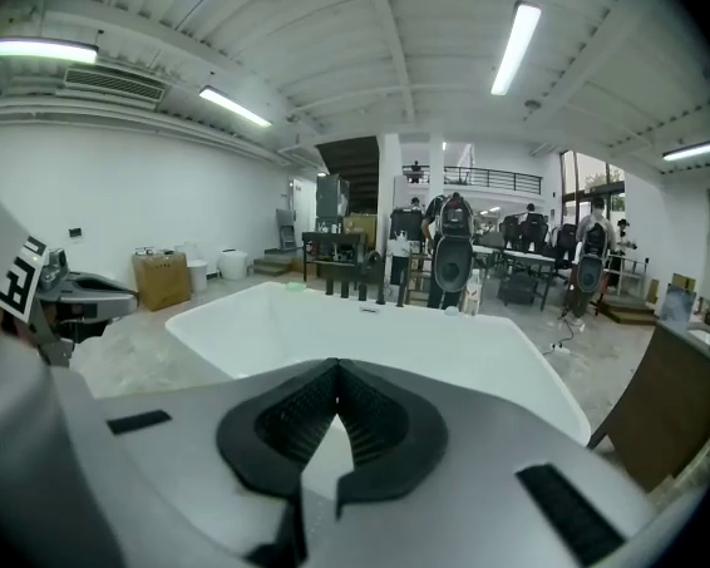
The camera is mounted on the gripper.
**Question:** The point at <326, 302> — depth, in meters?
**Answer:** The photo places the point at <326, 302> at a depth of 1.01 m.

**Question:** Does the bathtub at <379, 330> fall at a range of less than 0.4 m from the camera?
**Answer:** no

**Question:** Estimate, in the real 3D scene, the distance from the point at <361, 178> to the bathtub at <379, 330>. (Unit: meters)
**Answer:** The 3D distance between the point at <361, 178> and the bathtub at <379, 330> comes to 3.53 m.

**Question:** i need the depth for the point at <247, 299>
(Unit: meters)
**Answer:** The camera is separated from the point at <247, 299> by 1.00 m.

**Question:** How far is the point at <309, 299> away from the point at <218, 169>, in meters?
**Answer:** Straight-line distance, the point at <309, 299> to the point at <218, 169>: 3.51 m.

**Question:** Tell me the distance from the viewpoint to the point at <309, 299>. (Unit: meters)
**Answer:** The point at <309, 299> is at a depth of 1.04 m.

